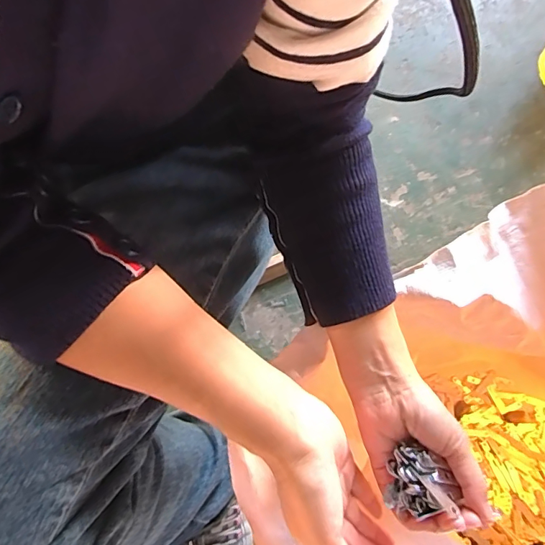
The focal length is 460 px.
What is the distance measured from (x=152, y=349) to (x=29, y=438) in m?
0.080

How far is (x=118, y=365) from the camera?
9.80 inches

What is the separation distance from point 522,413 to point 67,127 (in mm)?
713

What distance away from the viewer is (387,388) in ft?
1.021

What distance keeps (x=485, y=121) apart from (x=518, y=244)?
49.3 centimetres

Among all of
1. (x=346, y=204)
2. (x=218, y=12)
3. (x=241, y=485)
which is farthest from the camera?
(x=241, y=485)

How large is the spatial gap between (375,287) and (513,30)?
0.792m

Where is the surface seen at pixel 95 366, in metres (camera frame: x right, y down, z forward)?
(-0.095, 0.051, 0.248)

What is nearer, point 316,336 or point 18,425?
point 18,425

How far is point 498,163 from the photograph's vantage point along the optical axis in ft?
2.614

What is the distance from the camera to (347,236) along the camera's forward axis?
11.92 inches

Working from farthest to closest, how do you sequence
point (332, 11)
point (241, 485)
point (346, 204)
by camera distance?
point (241, 485), point (346, 204), point (332, 11)

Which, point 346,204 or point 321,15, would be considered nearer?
point 321,15

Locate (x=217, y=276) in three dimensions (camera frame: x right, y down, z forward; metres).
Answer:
(-0.039, 0.003, 0.325)

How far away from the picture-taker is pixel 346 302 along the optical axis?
31.0cm

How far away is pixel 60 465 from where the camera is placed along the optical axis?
0.253 metres

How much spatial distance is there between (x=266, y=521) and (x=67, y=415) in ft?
0.592

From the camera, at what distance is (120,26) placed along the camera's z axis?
16.9cm

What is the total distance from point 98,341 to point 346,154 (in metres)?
0.186

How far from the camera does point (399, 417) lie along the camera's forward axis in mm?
309

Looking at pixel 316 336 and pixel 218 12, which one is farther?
pixel 316 336

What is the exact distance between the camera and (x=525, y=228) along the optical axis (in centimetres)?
43.5

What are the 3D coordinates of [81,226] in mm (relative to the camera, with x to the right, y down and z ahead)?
(-102, -25, 246)
